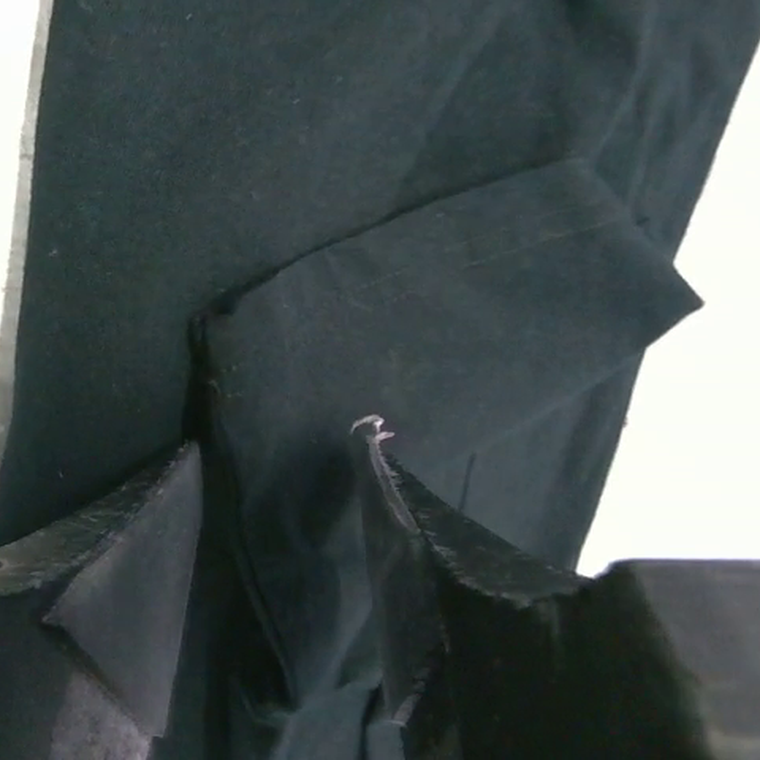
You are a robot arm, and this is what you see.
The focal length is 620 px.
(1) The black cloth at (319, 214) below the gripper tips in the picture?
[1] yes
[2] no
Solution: 2
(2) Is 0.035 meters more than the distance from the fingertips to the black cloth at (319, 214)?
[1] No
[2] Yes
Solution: 1
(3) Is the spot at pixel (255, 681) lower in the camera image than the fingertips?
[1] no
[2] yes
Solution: 2
